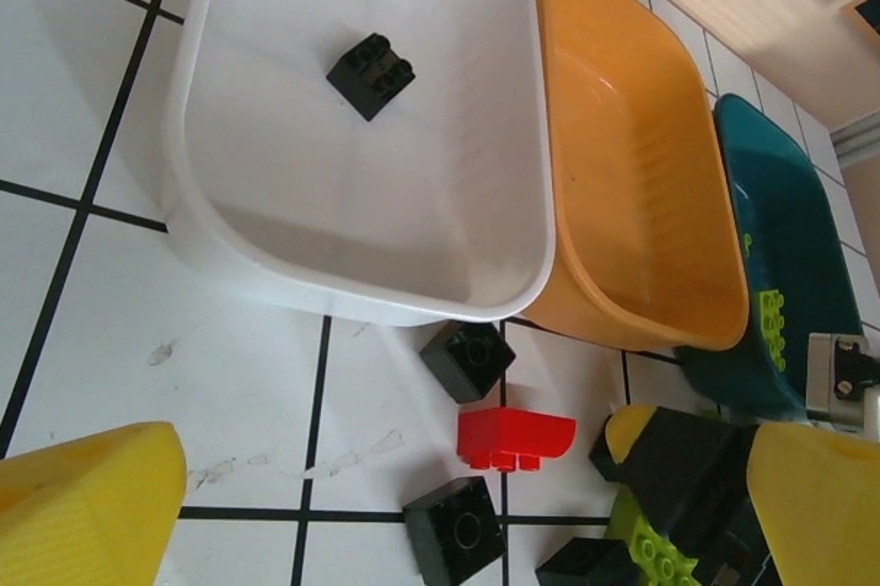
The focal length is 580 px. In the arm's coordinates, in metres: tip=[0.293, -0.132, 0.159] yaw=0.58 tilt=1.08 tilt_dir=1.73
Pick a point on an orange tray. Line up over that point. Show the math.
Orange tray: at (648, 274)
Spot straight below the gripper: (202, 490)
Gap right in the image ≈ 0.265 m
Gap up in the image ≈ 0.148 m
Image right, in the arm's axes = (cos(yaw), sin(yaw)) = (cos(0.58), sin(0.58)) = (0.836, 0.548)
Image up, in the arm's axes = (-sin(yaw), cos(yaw)) = (-0.548, 0.836)
Move = gap right · image right + gap up · image up = 0.265 · (0.836, 0.548) + 0.148 · (-0.548, 0.836) = (0.140, 0.269) m
Target = tip + move = (0.293, -0.132) + (0.140, 0.269) = (0.433, 0.137) m
Length of the move = √(0.140² + 0.269²) = 0.303 m
Lined up to begin with (within 0.02 m)? 0.303 ≥ 0.02, so no
